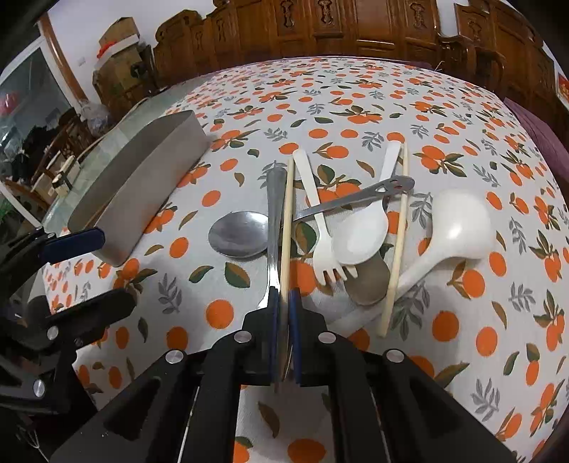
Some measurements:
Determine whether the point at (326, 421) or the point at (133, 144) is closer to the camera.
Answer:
the point at (326, 421)
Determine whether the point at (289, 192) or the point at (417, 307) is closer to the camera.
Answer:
the point at (417, 307)
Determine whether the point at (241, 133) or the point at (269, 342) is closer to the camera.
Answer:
the point at (269, 342)
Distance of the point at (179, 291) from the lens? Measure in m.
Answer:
0.154 m
